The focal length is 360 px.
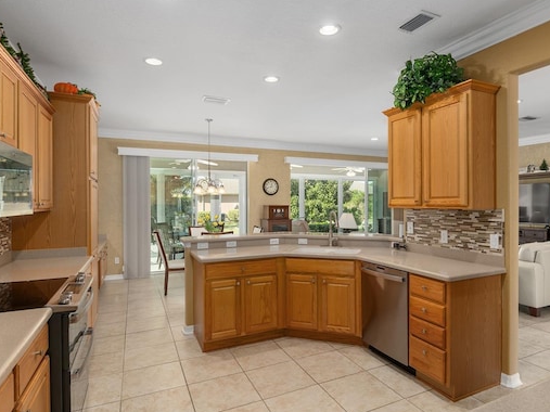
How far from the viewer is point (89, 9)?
2.60m

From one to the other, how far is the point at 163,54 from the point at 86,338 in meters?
2.42

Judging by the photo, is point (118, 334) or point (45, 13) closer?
point (45, 13)

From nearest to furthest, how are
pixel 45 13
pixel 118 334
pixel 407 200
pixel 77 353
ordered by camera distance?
pixel 77 353 → pixel 45 13 → pixel 407 200 → pixel 118 334

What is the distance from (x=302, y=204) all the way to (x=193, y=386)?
6293mm

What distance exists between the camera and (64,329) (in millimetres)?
2000

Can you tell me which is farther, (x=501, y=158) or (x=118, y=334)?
(x=118, y=334)

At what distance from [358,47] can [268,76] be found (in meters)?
1.13

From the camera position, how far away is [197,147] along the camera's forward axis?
24.1ft

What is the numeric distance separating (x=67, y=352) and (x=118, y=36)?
2364mm

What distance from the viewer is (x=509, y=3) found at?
2.33 meters

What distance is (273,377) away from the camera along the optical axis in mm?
2917

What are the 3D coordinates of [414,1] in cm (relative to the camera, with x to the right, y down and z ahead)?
(94, -136, 235)

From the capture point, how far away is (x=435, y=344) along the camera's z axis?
8.37ft

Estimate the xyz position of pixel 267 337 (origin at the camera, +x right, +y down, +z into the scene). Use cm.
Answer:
(-7, 134, 369)

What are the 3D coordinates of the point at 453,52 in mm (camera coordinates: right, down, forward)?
(1541, -1318, 3005)

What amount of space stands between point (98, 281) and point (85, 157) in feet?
7.71

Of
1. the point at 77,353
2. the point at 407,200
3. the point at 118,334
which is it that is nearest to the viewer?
the point at 77,353

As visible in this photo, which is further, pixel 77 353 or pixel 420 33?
pixel 420 33

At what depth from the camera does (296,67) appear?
11.9 feet

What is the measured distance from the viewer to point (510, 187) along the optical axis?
2.66 m

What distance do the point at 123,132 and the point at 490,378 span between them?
258 inches

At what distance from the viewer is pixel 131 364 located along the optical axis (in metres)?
3.28
